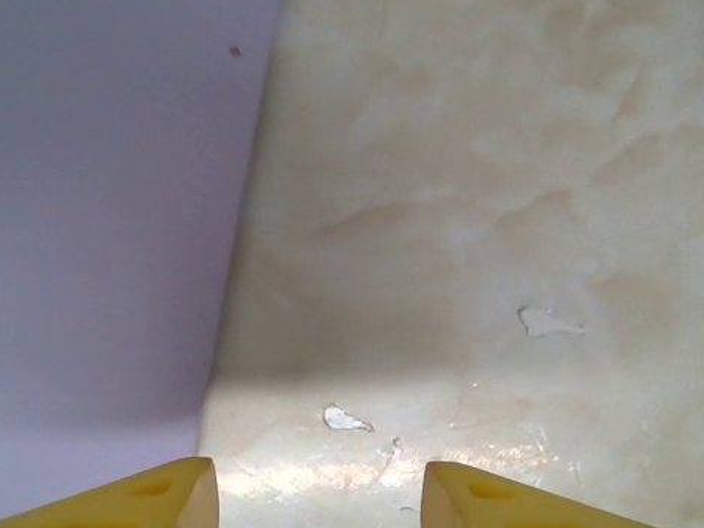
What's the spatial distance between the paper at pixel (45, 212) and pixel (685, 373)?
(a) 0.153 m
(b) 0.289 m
(a)
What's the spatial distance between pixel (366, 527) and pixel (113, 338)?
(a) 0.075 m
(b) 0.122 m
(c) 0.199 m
(a)
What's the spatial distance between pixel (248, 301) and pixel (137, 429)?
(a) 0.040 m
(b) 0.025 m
(a)
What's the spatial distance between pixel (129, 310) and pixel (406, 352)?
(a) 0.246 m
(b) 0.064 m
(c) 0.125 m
(b)
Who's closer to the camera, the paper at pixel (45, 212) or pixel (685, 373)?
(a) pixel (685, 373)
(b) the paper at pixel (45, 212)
(b)
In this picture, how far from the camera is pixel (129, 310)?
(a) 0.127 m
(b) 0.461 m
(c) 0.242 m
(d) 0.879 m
(a)
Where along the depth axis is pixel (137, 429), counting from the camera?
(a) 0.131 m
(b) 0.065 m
(a)
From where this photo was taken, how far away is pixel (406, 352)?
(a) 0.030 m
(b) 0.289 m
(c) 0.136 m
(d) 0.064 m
(c)
